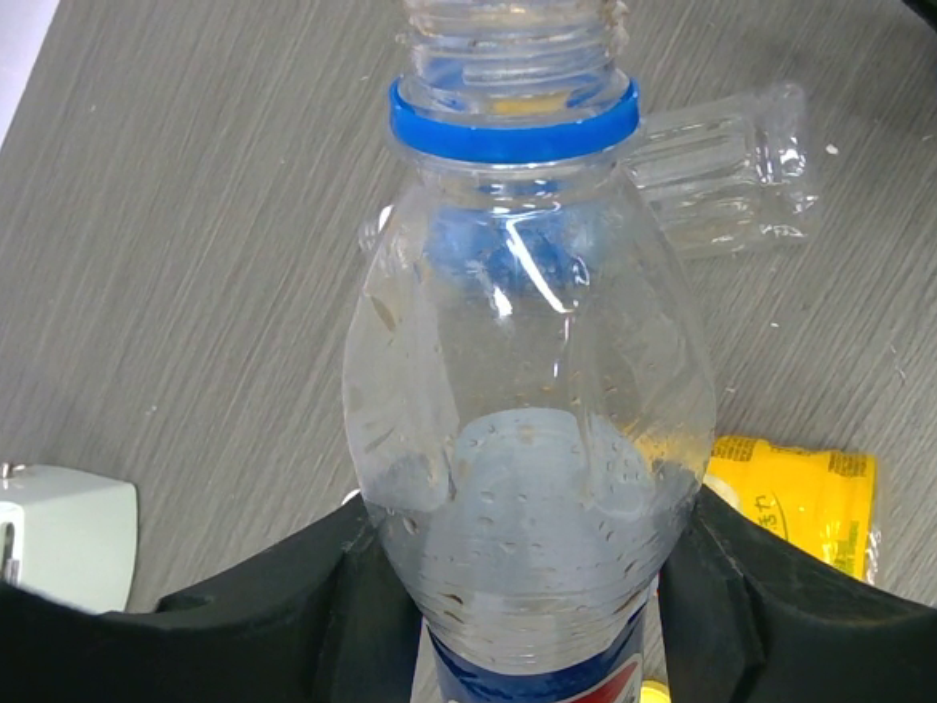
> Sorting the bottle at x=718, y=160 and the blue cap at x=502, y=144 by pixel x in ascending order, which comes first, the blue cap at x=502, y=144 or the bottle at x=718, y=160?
The blue cap
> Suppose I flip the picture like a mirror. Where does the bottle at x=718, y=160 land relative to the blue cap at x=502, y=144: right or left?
Left
